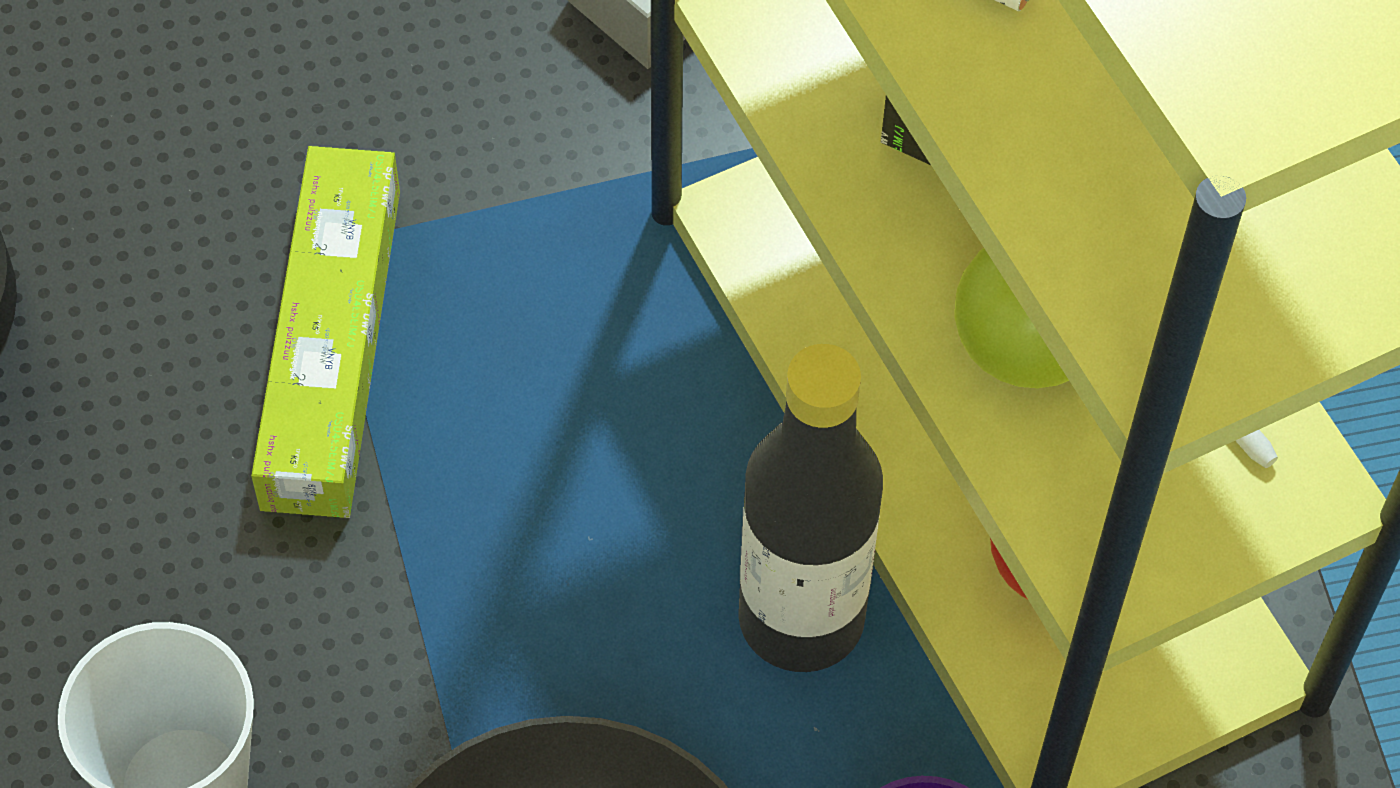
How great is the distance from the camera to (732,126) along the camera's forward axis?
5.291 feet

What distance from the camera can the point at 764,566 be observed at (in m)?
1.383

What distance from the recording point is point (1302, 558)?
1281mm

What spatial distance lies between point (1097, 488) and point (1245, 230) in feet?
0.589

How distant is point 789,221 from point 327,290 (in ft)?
0.765

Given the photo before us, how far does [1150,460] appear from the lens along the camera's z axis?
1.084 meters

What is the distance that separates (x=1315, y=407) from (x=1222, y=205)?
1.267 feet

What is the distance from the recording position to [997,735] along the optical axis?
1431mm

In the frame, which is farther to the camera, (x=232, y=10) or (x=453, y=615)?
(x=232, y=10)

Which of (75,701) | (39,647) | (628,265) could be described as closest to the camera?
(75,701)

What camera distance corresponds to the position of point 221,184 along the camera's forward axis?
159.2cm

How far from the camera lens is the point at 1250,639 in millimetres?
1456

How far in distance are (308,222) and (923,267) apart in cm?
34.7

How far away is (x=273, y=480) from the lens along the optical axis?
147.2 cm

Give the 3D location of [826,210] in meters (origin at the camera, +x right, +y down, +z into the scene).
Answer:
(0.055, -0.080, 1.360)

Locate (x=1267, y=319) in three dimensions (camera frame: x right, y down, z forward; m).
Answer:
(0.206, -0.027, 1.133)

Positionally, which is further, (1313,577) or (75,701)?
(1313,577)
